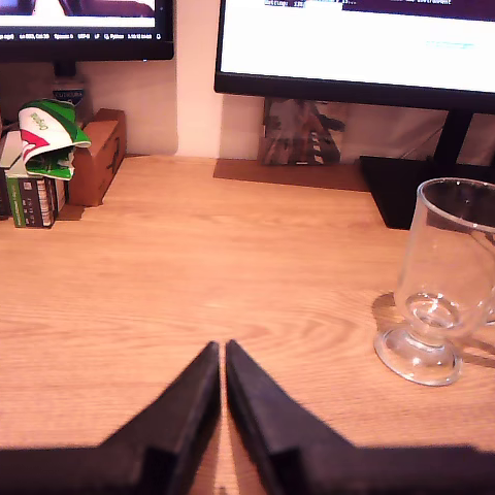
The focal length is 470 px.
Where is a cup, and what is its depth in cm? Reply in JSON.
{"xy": [468, 244], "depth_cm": 23.8}
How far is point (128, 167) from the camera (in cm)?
54.7
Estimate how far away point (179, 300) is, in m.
0.344
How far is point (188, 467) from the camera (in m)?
0.081
